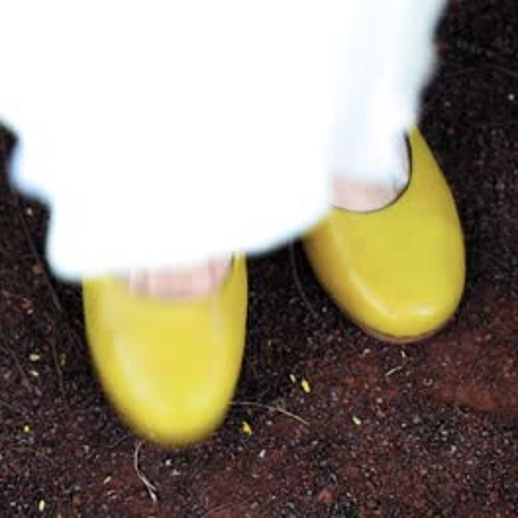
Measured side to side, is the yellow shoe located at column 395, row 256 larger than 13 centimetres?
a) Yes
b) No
b
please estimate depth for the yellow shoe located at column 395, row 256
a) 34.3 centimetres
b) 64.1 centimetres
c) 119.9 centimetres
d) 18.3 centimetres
c
